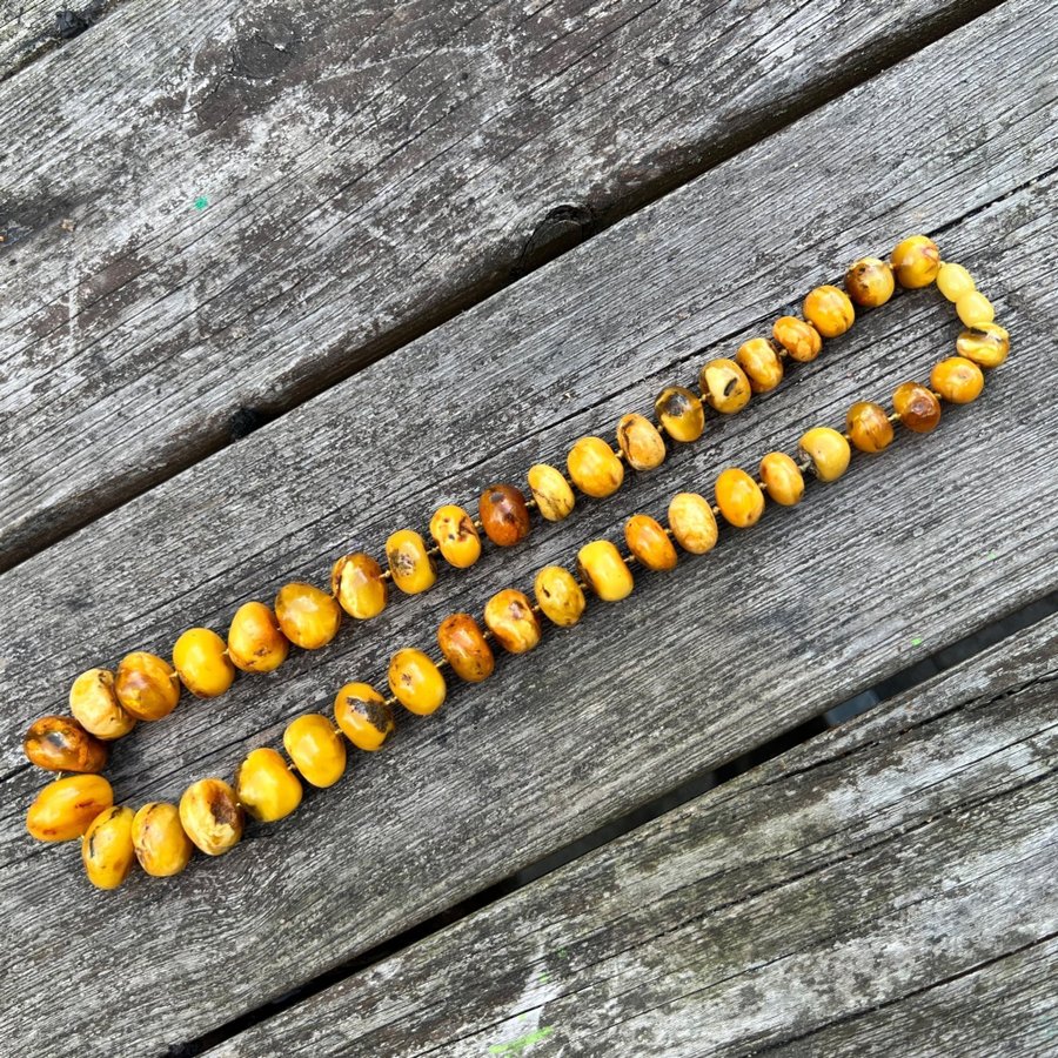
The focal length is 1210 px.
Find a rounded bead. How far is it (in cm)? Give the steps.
Location: (68, 807)
Edge pixels: (28, 830), (108, 783)
Span in the image = √((108 − 28)² + (830 − 783)²) = 93 px
Actual span ≈ 2.4 cm
Depth = focal length × actual span / span in the image = 1210 × 2.4 / 93 = 31.2 cm
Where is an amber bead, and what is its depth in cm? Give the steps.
Location: (212, 816)
Edge pixels: (201, 779), (222, 852)
Span in the image = √((222 − 201)² + (852 − 779)²) = 76 px
Actual span ≈ 2.0 cm
Depth = focal length × actual span / span in the image = 1210 × 2.0 / 76 = 31.8 cm
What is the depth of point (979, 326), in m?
0.324
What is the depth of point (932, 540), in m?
0.328
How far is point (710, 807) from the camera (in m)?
0.323
